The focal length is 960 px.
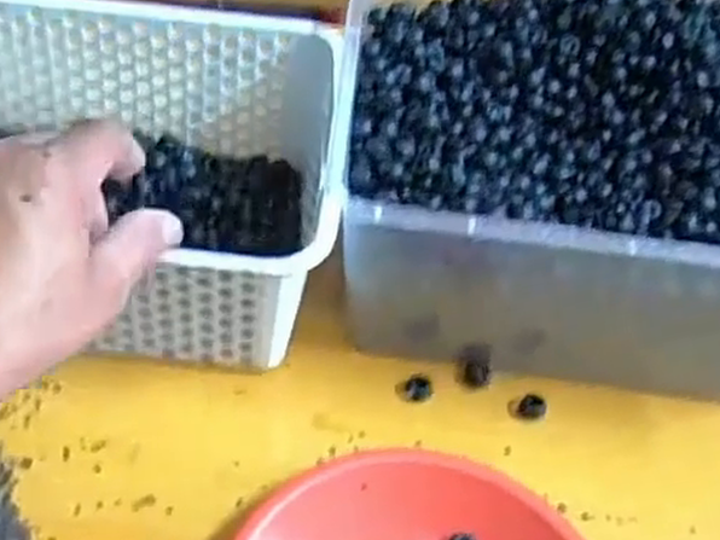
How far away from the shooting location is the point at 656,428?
22.16 inches

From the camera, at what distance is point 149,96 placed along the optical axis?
2.092 ft

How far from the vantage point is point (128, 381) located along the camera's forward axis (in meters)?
0.552

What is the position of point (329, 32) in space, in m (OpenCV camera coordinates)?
(-0.019, -0.148, 0.595)

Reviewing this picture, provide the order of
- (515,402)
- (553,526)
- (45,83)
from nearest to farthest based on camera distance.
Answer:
(553,526) → (515,402) → (45,83)

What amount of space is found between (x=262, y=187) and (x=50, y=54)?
0.164 m

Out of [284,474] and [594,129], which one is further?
[594,129]

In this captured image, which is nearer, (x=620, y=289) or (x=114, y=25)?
(x=620, y=289)

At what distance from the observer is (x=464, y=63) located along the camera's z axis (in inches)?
24.24

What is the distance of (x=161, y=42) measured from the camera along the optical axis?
0.613m

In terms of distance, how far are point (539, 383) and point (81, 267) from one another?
0.315 metres

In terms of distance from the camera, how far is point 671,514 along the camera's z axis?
1.756 ft

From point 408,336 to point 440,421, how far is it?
54mm

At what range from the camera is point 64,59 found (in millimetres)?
619

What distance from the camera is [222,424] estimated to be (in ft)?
1.776

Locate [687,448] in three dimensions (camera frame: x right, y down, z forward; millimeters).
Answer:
(183, 100, 555)

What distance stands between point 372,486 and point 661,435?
0.174 meters

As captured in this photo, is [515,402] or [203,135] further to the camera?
[203,135]

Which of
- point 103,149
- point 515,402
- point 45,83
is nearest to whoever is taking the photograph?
point 103,149

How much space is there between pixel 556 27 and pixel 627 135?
86mm

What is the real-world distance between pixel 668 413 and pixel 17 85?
1.511 feet

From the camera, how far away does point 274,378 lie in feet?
1.857

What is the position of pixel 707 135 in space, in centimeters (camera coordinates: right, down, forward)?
(21.0, -8.1, 59.6)
